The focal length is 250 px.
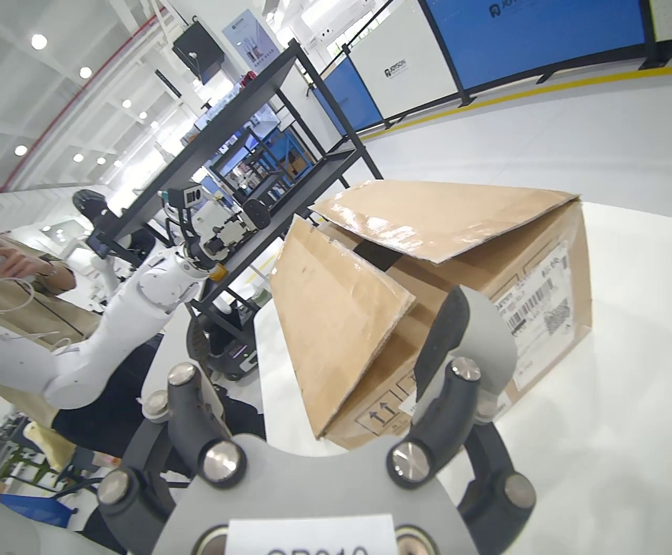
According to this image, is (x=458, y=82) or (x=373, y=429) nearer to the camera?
(x=373, y=429)

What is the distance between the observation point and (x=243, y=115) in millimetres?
815

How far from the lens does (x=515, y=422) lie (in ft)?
0.78

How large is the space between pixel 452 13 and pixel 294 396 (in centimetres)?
301.8

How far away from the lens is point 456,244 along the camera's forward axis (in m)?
0.17

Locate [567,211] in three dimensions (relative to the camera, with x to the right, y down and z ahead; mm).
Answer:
(164, -46, 161)

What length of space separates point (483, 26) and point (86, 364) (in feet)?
10.07

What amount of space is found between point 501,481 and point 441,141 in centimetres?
281.8

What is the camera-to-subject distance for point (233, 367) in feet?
5.02

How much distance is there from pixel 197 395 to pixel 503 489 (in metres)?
0.09

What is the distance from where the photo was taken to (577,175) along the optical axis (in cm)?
110.6

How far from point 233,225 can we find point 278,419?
34.9 centimetres

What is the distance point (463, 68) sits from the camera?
7.223 ft

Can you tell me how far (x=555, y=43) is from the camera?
1531 mm

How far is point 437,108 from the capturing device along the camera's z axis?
116.66 inches

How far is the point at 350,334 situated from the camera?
0.19m

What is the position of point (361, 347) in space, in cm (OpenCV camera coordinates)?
(2.3, 4.7, 17.0)

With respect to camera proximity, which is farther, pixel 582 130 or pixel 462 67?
pixel 462 67

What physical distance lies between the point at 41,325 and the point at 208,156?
2.243ft

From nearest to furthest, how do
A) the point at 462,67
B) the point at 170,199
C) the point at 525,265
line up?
1. the point at 525,265
2. the point at 170,199
3. the point at 462,67

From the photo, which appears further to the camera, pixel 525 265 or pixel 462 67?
pixel 462 67

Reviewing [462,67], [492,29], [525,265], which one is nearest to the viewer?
[525,265]

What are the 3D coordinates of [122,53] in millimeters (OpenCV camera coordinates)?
(-3177, -3519, 3579)
